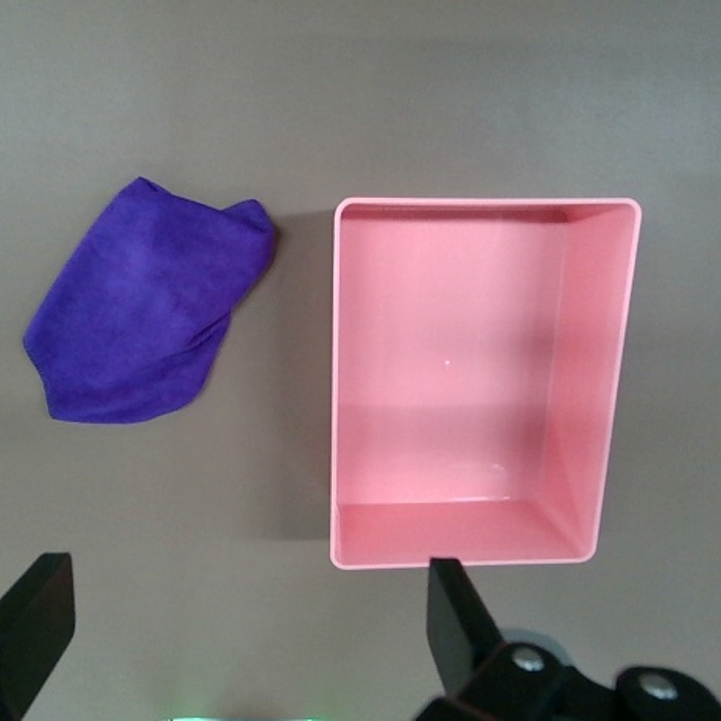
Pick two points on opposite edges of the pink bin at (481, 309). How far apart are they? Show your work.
Physical span ≈ 24.8 cm
Opposite edges: (334, 382), (615, 384)
Apparent span = √((615 − 334)² + (384 − 382)²) = 281 px
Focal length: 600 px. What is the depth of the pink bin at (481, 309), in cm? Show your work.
Distance = focal length × physical span ÷ apparent span = 600 × 24.8 ÷ 281 = 53.0 cm
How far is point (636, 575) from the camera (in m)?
0.66
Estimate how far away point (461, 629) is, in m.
0.12
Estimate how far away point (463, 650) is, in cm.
11.7
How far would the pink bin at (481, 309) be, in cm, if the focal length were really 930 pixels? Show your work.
Distance = focal length × physical span ÷ apparent span = 930 × 24.8 ÷ 281 = 82.1 cm
